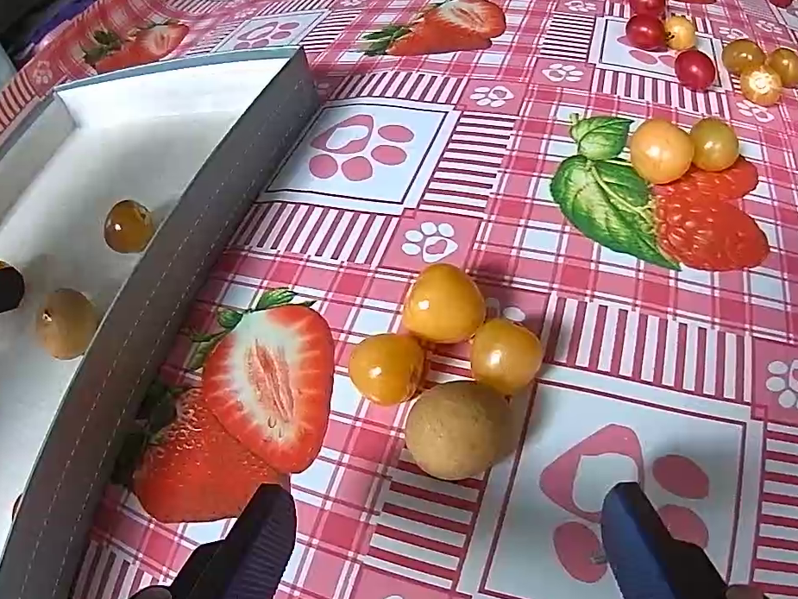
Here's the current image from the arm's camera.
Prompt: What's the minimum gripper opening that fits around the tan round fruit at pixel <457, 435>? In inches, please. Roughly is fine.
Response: 1 in

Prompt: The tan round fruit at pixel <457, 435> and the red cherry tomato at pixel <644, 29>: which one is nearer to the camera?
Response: the tan round fruit

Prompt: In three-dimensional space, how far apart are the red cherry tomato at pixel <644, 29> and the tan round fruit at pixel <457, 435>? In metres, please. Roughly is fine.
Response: 0.24 m

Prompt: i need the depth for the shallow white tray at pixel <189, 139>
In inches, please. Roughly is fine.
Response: 9 in

